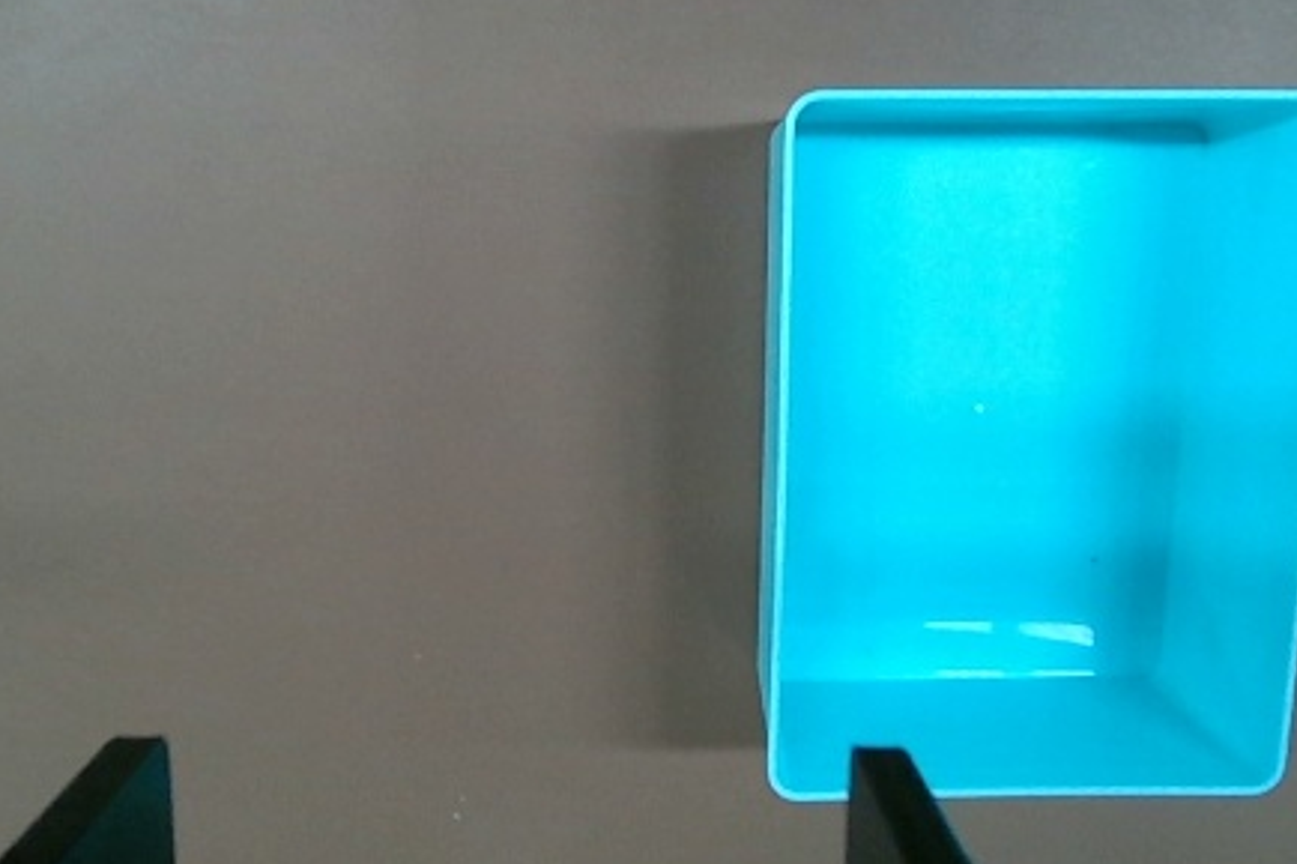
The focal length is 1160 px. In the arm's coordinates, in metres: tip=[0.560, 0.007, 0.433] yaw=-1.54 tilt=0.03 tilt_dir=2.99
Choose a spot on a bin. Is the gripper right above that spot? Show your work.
Bin: pixel (772, 408)
Where the gripper would land: (571, 340)
Gap right in the picture ~ 0.097 m
Gap up in the picture ~ -0.028 m
Picture right, in the arm's axes = (cos(yaw), sin(yaw)) = (cos(-1.54), sin(-1.54)) = (0.031, -1.000)
Picture up, in the arm's axes = (-sin(yaw), cos(yaw)) = (1.000, 0.031)
Move = gap right * picture right + gap up * picture up = 0.097 * (0.031, -1.000) + (-0.028) * (1.000, 0.031) = (-0.025, -0.098) m
Goal = tip + move = (0.560, 0.007) + (-0.025, -0.098) = (0.535, -0.091) m
Distance to move = sqrt((-0.025)**2 + (-0.098)**2) = 0.101 m
Lined up (within 0.02 m)? 0.101 >= 0.02, so no
